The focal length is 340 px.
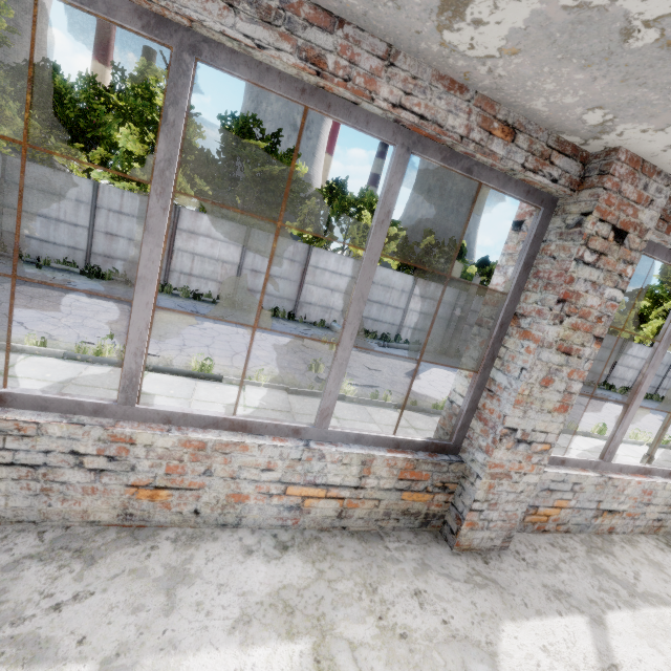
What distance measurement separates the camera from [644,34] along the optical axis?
136 centimetres

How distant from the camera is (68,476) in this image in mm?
2012

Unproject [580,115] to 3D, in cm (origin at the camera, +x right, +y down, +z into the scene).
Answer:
(145, -130, 198)

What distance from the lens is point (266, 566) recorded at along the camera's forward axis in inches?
86.5

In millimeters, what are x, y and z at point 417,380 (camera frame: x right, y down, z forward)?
(3034, 1643, 12367)

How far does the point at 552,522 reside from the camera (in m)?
3.37

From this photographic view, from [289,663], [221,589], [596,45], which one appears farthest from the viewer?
[221,589]

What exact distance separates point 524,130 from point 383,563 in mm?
3150

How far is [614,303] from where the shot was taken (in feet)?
8.25

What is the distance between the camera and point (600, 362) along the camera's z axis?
2392 centimetres

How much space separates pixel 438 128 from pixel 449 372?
46.2 feet

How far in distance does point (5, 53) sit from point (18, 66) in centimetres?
7854

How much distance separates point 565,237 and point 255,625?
10.3ft

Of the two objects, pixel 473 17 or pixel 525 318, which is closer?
pixel 473 17

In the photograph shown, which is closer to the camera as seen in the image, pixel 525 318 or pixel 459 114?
pixel 459 114

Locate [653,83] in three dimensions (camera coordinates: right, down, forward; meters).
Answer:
(1.51, -1.20, 1.59)

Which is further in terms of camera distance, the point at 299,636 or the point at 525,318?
the point at 525,318

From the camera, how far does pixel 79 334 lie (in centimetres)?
789

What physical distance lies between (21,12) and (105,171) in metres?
85.5

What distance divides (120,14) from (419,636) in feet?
12.2

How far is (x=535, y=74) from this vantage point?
176cm

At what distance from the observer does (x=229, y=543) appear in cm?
229

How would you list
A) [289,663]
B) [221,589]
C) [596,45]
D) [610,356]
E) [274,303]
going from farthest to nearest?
[610,356] → [274,303] → [221,589] → [289,663] → [596,45]
